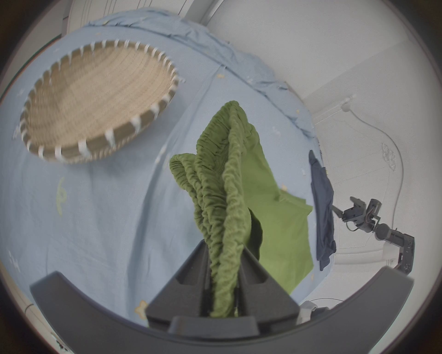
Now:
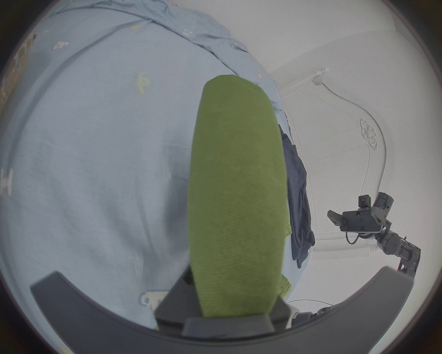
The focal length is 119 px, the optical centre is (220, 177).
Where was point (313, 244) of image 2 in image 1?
[334, 251]
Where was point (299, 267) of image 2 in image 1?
[321, 269]
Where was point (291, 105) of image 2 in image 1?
[322, 131]
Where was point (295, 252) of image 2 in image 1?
[318, 254]
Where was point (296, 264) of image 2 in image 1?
[318, 266]
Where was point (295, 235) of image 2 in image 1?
[320, 241]
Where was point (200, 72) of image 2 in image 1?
[263, 117]
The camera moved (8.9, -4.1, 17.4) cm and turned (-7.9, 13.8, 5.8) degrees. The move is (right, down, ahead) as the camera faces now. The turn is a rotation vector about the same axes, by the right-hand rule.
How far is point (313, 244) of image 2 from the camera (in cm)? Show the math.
Match in image 1: (334, 251)
Lens distortion: too large to triangulate
Estimated depth ≈ 42.0 cm
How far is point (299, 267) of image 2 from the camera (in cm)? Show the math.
Match in image 1: (321, 269)
Lens distortion: too large to triangulate
Estimated depth ≈ 39.3 cm
